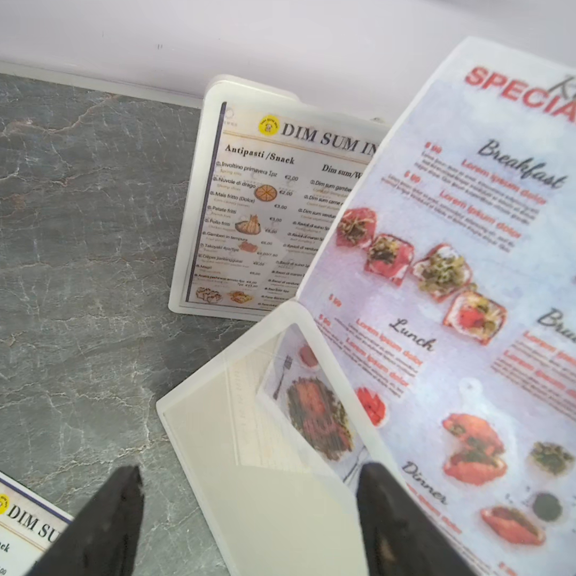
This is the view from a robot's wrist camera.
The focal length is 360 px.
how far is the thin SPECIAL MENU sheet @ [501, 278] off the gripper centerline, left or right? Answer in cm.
right 9.6
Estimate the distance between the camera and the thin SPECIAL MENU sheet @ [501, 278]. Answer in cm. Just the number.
13.4
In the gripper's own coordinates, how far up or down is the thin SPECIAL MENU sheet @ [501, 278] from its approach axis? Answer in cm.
up 2.9
